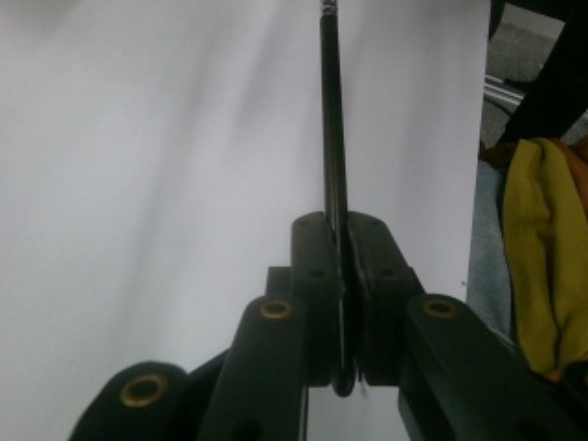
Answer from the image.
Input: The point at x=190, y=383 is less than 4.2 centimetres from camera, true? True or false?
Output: False
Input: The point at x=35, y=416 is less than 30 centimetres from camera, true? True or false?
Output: True
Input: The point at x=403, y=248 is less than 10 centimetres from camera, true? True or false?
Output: False
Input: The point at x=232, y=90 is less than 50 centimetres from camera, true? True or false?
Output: True
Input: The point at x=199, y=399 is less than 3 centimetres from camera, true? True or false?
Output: False
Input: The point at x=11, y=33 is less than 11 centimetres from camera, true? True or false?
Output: False
